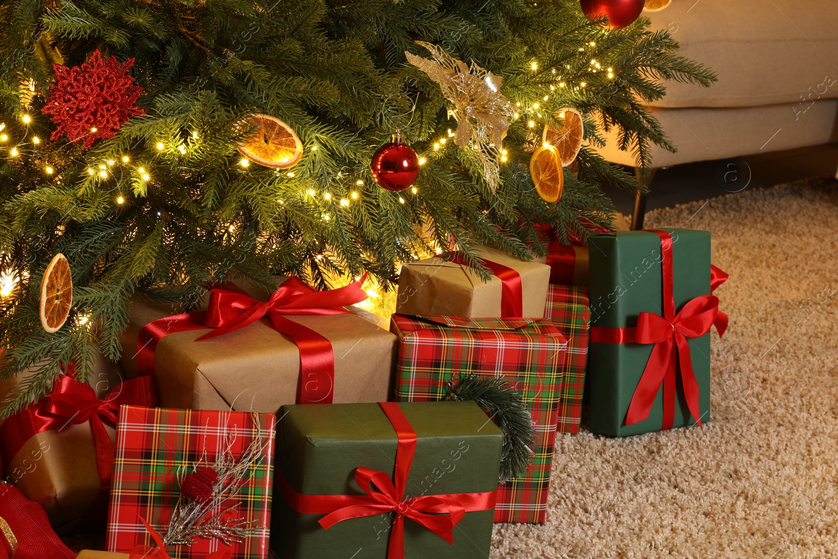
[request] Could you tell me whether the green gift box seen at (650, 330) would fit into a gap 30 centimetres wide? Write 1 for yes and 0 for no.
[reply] 1
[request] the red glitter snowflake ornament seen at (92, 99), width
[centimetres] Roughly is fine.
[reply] 11 centimetres.
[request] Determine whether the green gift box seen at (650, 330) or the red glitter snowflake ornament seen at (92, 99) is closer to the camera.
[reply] The red glitter snowflake ornament.
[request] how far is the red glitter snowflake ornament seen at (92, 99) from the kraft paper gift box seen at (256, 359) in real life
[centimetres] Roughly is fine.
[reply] 31 centimetres.
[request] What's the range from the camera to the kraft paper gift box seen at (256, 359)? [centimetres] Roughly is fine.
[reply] 113 centimetres.
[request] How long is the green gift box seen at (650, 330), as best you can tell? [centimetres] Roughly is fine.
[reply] 25 centimetres.
